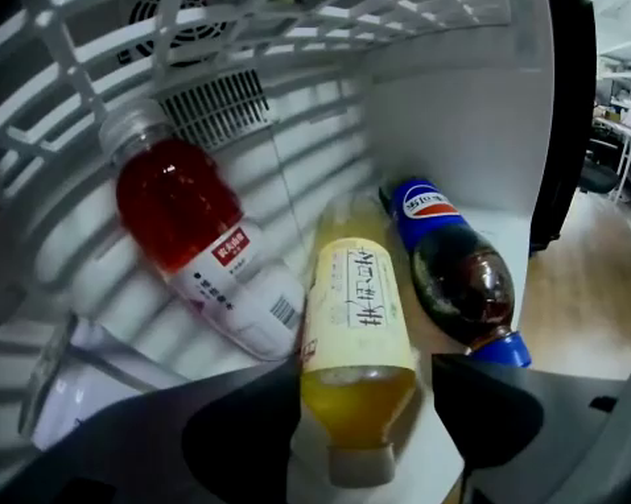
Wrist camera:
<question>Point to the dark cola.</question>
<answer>(464, 275)</answer>
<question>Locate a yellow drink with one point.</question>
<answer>(359, 314)</answer>
